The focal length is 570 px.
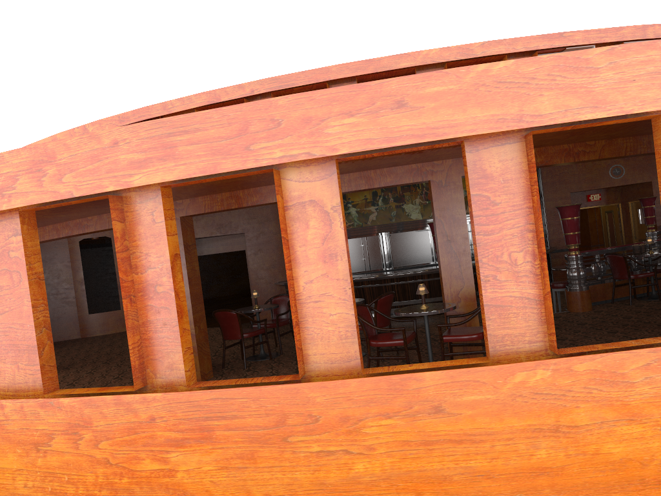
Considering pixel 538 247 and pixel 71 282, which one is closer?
pixel 538 247

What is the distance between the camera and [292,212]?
400cm

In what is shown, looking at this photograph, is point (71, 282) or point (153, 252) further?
point (71, 282)

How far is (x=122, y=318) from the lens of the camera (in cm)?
1382

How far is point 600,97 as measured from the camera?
3.56 meters

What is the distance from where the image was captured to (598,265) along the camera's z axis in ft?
30.0

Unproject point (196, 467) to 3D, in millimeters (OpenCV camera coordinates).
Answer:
(-939, 1485, 4011)

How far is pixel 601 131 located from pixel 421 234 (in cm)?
1054

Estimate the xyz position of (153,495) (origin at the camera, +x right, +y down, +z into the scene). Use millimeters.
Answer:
(-1271, 1725, 4121)

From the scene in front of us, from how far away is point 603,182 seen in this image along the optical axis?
1548 cm

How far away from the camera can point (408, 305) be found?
13.0m

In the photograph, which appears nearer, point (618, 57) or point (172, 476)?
point (618, 57)

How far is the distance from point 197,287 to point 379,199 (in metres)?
9.30

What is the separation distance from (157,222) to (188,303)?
9.70 ft

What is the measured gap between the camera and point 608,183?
15.4 meters

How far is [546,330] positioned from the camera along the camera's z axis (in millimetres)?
3824

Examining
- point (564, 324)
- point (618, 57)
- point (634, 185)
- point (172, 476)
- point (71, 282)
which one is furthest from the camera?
point (634, 185)

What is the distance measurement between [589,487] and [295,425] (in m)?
1.92

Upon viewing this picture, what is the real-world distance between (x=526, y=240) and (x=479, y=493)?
5.49 ft

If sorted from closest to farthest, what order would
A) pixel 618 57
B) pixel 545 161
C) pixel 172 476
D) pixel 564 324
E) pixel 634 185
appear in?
pixel 618 57 → pixel 172 476 → pixel 545 161 → pixel 564 324 → pixel 634 185

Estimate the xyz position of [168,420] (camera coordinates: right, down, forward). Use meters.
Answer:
(-1.14, 1.17, 4.05)

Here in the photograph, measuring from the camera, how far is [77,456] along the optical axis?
4.29 meters

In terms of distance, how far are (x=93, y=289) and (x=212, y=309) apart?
547 cm
